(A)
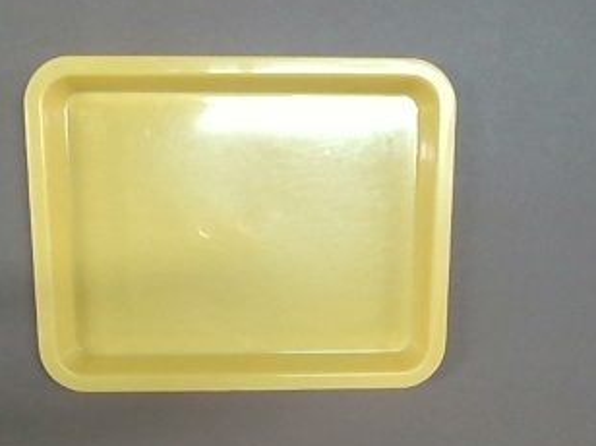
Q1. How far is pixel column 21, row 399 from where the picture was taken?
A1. 62.2 cm

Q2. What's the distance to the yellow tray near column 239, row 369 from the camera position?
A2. 61.2 cm

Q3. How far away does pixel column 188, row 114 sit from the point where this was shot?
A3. 61.5 cm

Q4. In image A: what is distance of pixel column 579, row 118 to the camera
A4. 63.3 cm

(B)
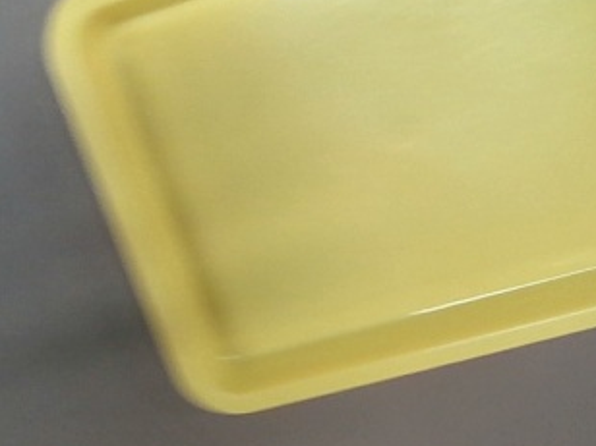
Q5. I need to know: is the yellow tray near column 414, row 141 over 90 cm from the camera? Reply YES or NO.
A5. NO

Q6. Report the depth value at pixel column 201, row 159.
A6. 44.2 cm

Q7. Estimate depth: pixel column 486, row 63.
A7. 42.5 cm

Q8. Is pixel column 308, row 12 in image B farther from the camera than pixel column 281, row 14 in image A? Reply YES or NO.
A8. NO

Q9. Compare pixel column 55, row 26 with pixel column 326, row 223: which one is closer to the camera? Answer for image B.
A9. Pixel column 55, row 26

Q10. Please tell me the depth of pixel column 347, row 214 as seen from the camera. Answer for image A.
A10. 62.9 cm

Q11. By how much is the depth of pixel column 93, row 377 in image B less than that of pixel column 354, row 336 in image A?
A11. 14.9 cm

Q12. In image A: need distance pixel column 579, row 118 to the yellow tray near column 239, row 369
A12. 34.8 cm

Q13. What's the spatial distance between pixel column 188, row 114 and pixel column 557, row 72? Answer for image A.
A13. 30.1 cm

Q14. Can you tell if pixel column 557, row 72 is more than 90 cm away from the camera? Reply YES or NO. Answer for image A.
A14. NO

